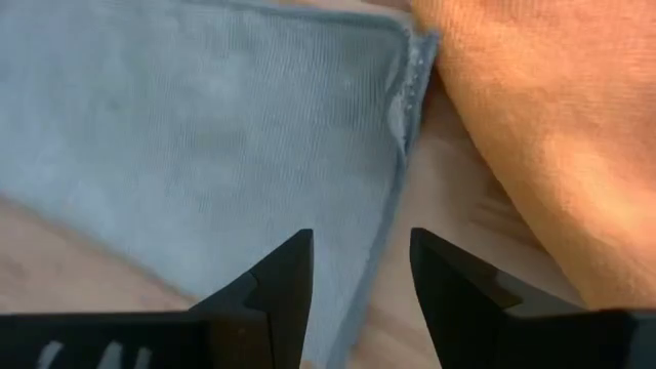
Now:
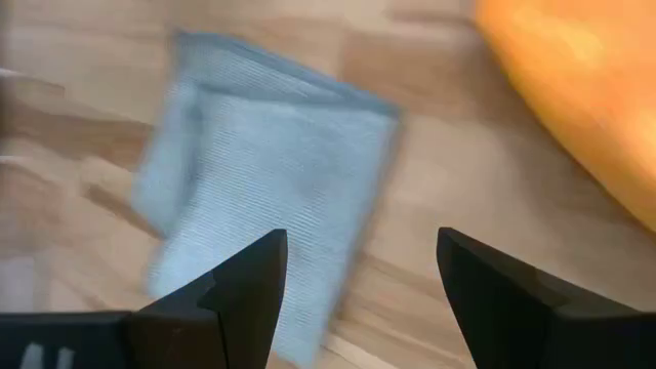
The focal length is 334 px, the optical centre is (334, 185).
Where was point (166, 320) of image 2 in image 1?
on the gripper
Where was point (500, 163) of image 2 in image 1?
[423, 170]
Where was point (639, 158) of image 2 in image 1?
[553, 187]
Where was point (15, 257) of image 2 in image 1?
out of view
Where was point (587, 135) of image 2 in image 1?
[509, 155]
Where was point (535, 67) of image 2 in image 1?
[468, 71]
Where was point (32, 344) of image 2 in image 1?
on the gripper
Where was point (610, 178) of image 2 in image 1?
[524, 203]
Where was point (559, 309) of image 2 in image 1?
on the gripper
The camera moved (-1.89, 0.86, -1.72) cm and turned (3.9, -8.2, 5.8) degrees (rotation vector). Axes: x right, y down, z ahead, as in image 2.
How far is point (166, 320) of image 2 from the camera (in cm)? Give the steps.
Match in image 1: it moves with the camera, so can't triangulate
Depth ≈ 4.3 cm
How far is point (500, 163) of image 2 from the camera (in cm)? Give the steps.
Match in image 1: (423, 170)
Lens distortion: small
With the camera's turn undone = (423, 170) rotated by (-3.9, 8.2, -5.8) degrees = (475, 181)
Shift in x = 475 - 500 = -25 px
Pixels from centre = 475 - 334 = 141 px
Depth = (focal length · move right - pixels from centre · move ahead) / shift = (334 · (-1.89) - 141 · (-1.72)) / (-25) = (-631.26 - (-242.52)) / (-25) = -388.74 / (-25) = 15.5 cm
